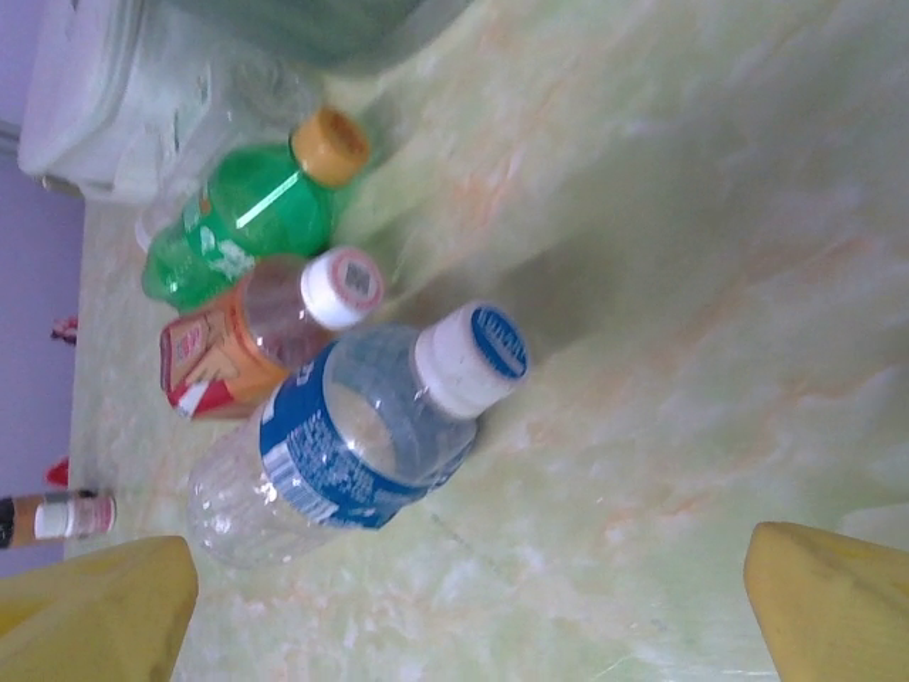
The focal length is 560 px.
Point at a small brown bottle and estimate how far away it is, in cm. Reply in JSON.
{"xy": [57, 515], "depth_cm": 44.1}
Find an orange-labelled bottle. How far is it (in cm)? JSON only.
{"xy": [242, 341], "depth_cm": 22.8}
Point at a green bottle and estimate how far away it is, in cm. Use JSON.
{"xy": [249, 220], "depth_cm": 24.8}
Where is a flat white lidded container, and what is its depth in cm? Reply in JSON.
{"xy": [85, 100], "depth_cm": 31.0}
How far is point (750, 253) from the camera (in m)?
0.150
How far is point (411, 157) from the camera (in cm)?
25.4
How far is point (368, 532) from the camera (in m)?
0.243
